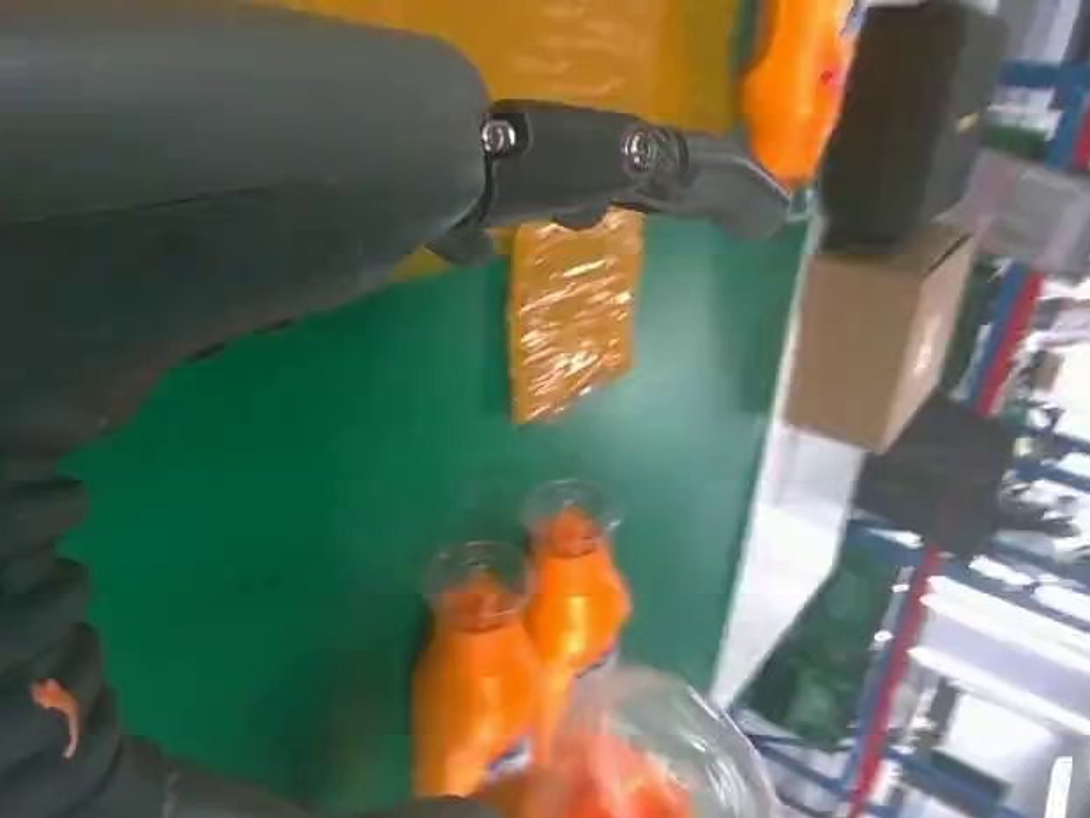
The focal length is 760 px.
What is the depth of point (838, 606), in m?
2.649
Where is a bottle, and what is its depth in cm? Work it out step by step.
Position in the image: (477, 670)
Edge pixels: (417, 669), (539, 669)
Apparent size = 539 - 417 = 122 px
True size ≈ 6.8 cm
Distance from the camera = focal length * true size / apparent size = 760 * 6.8 / 122 = 42.4 cm
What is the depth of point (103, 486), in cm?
25.7
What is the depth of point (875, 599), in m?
2.622
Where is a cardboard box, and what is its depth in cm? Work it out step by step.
Position in the image: (878, 308)
Edge pixels: (840, 439), (894, 253)
Apparent size = sqrt((894 - 840)^2 + (439 - 253)^2) = 194 px
True size ≈ 20.8 cm
Distance from the camera = focal length * true size / apparent size = 760 * 20.8 / 194 = 81.5 cm
